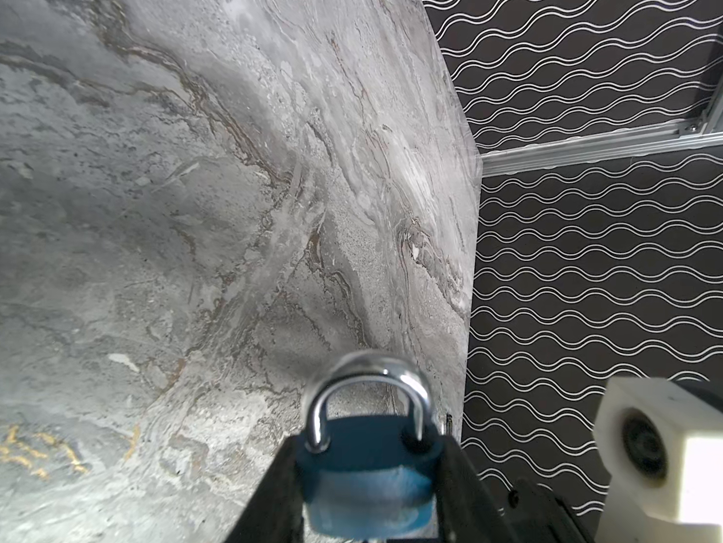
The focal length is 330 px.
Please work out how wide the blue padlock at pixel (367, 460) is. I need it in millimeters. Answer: 37 millimeters wide.
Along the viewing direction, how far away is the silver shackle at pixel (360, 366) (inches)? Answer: Roughly 2.8 inches from the viewpoint.
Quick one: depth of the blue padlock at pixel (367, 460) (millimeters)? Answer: I'd estimate 80 millimeters.
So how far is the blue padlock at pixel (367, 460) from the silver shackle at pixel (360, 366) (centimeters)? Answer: Around 2.5 centimeters.
